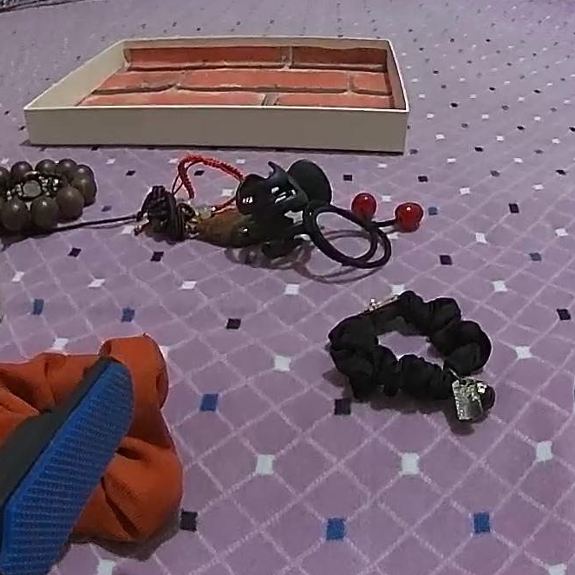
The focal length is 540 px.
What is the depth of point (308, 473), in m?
0.181
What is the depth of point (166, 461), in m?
0.160
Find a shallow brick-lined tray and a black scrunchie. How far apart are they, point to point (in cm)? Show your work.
Shallow brick-lined tray: at (212, 71), depth ~ 58.9 cm
Black scrunchie: at (372, 369), depth ~ 20.1 cm
Offset across the image ~ 27.6 cm
Depth offset = 58.9 - 20.1 = 38.8 cm
Total distance = sqrt(offset across the image**2 + depth offset**2) = sqrt(27.6**2 + 38.8**2) = 47.6 cm
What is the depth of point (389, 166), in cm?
40.0
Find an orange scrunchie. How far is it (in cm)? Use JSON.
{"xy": [135, 493], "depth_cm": 14.5}
